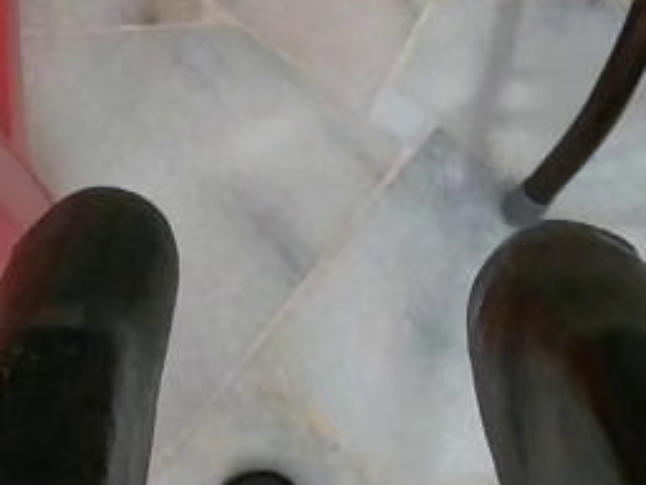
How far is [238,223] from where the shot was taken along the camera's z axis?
0.675 m

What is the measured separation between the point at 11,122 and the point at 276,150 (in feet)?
0.646

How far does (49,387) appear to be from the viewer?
6.8cm

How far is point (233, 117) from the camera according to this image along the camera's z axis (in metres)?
0.684

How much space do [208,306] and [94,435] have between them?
0.603m

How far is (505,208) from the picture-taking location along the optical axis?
2.293 ft

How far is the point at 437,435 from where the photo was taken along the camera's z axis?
2.213ft

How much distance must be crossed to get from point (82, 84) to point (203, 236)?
131mm

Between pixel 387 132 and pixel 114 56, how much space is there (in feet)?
0.628

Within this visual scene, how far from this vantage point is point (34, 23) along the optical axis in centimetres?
67.6

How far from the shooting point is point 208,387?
658 mm

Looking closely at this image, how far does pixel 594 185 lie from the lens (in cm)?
71.1

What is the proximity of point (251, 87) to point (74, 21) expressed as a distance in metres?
0.128

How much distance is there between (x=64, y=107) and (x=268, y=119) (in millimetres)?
137

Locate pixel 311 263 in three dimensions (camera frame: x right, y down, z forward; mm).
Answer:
(-10, 14, 678)

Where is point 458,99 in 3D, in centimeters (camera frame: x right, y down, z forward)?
(9.0, -9.8, 70.4)

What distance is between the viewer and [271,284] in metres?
0.672

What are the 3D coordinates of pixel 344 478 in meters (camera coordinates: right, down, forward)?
(0.012, 0.152, 0.663)
